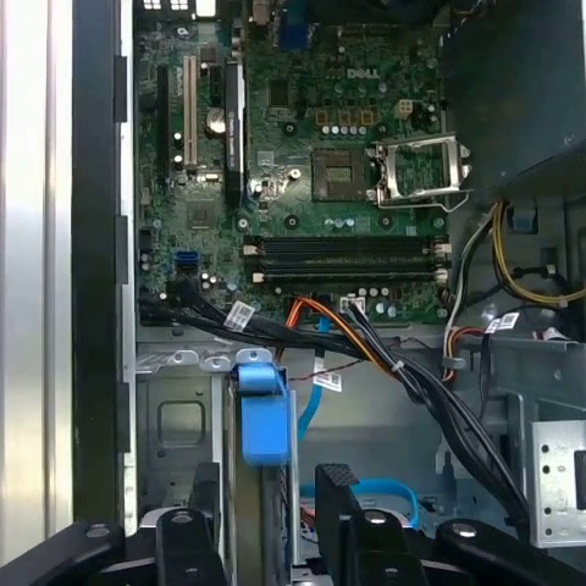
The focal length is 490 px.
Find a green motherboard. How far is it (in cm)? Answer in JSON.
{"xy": [359, 86], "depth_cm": 38.5}
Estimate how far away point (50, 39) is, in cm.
40.0
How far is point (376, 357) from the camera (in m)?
0.322
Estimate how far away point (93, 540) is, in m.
0.101
